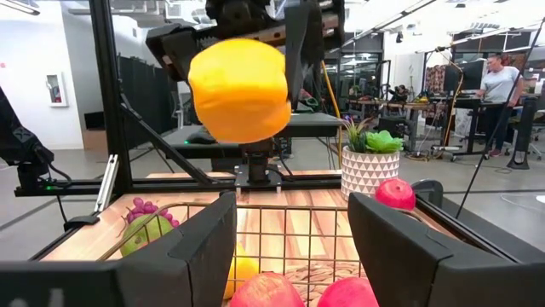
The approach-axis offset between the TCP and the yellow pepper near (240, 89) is 4 inches.
